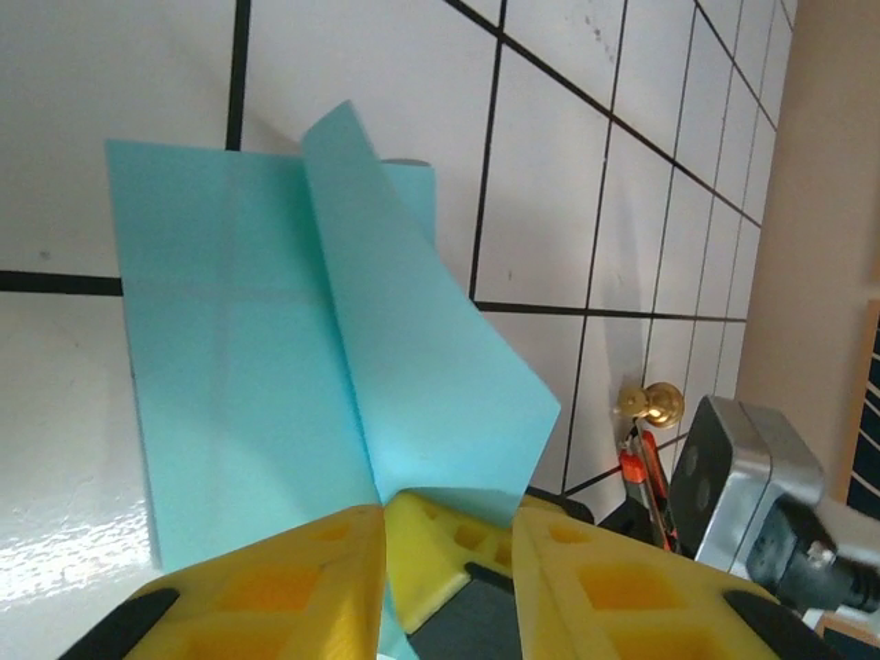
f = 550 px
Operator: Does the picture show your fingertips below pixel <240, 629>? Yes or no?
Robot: No.
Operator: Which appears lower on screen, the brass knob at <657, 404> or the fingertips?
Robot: The fingertips.
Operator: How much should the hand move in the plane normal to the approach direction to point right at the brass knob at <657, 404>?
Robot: 0.136 m to the right; 0.120 m down.
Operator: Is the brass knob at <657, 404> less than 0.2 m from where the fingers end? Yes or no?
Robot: No.
